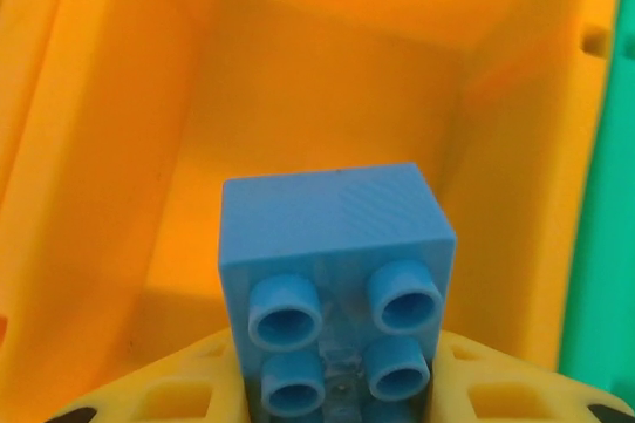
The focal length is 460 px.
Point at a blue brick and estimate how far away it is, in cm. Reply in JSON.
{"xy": [336, 259], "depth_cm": 6.1}
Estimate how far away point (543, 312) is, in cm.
10.1
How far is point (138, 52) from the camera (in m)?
0.115
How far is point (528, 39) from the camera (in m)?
0.125
